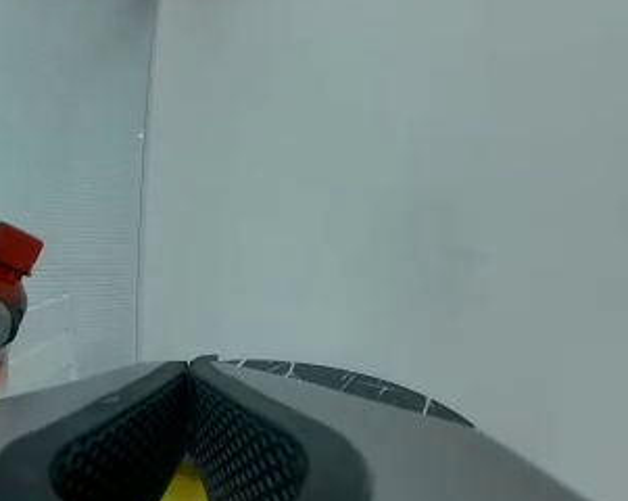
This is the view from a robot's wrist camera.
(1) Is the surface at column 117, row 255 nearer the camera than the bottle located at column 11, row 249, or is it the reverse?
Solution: The bottle located at column 11, row 249.
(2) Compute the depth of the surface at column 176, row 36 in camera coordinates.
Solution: 48.5 in.
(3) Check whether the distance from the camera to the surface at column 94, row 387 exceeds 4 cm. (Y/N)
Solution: Y.
